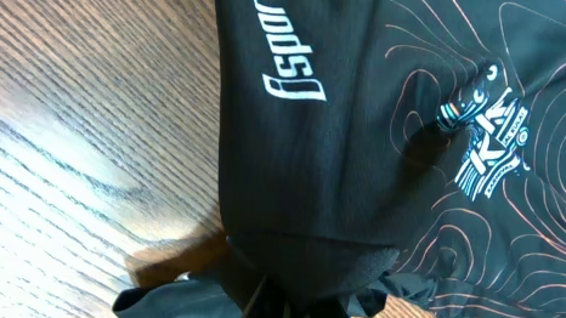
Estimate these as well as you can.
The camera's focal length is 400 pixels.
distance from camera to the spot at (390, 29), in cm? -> 17.6 centimetres.
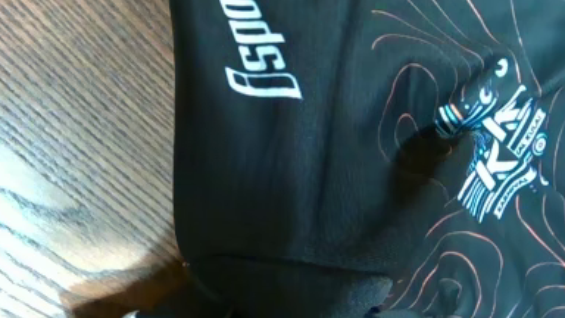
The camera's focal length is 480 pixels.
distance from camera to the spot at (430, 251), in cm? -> 21.0 centimetres.
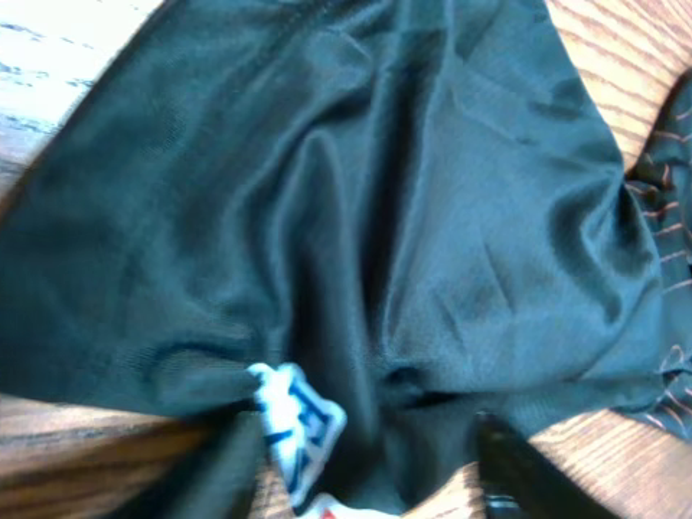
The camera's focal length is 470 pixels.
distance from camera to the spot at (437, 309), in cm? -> 12.6 centimetres.
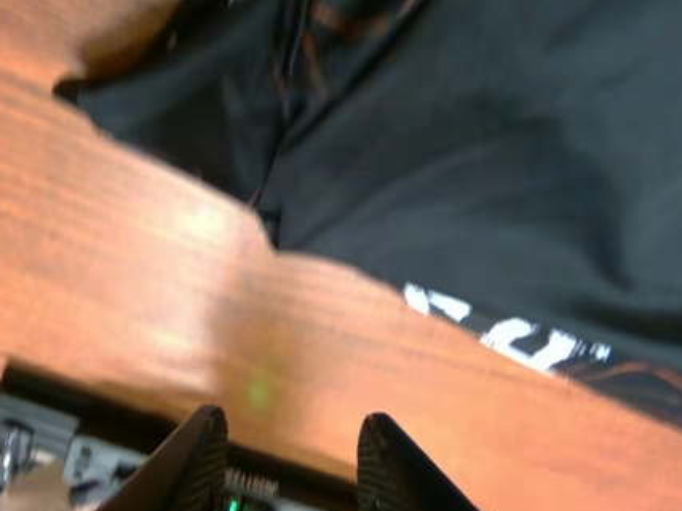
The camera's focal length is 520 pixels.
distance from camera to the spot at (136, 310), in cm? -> 24.4 centimetres.
